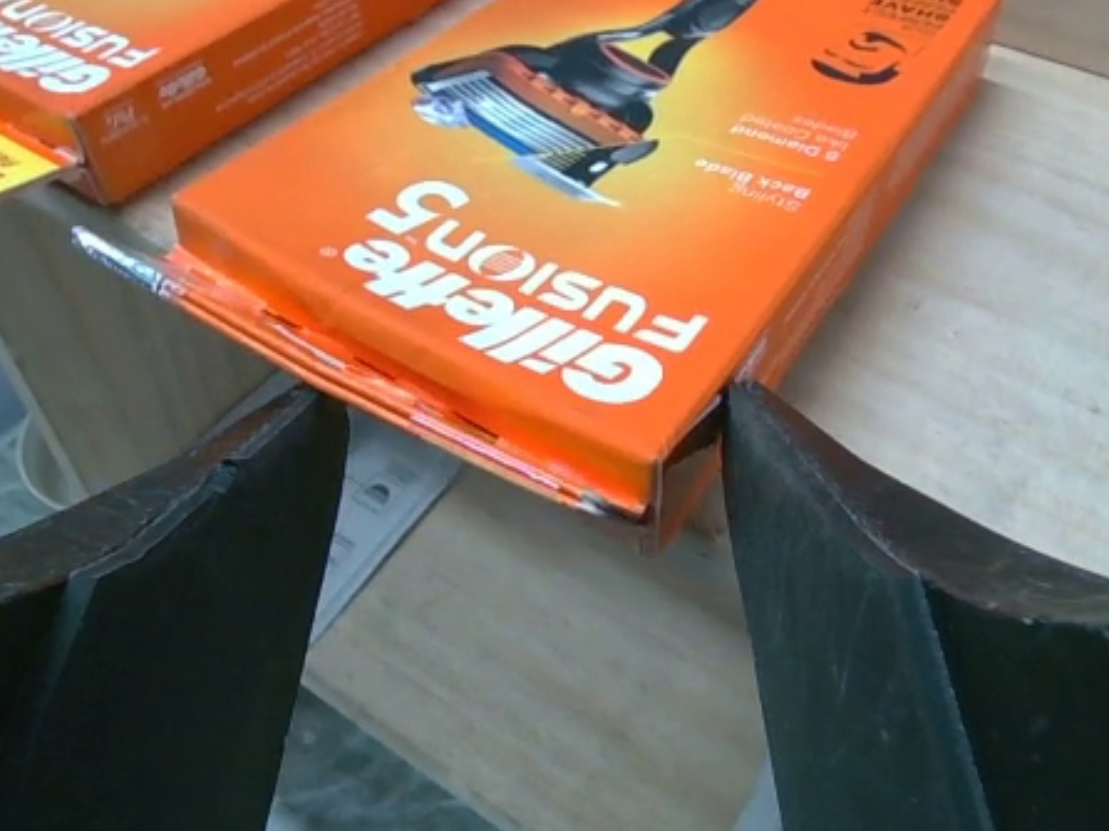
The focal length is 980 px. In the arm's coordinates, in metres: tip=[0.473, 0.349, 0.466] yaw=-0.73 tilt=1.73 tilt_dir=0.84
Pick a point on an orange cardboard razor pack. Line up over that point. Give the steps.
Orange cardboard razor pack: pixel (100, 31)
Spot straight below the gripper: (526, 400)
Gap right in the image: about -0.103 m
Gap up in the image: about 0.106 m
Image right, in the arm's axes = (cos(yaw), sin(yaw)) = (cos(-0.73), sin(-0.73)) = (0.745, -0.667)
Image up, in the arm's axes = (-sin(yaw), cos(yaw)) = (0.667, 0.745)
Move = gap right * image right + gap up * image up = -0.103 * (0.745, -0.667) + 0.106 * (0.667, 0.745) = (-0.006, 0.148) m
New position = tip + move = (0.473, 0.349) + (-0.006, 0.148) = (0.467, 0.497) m
Length of the move = sqrt((-0.006)^2 + 0.148^2) = 0.148 m
Already lined up (within 0.02 m)? 0.148 >= 0.02, so no
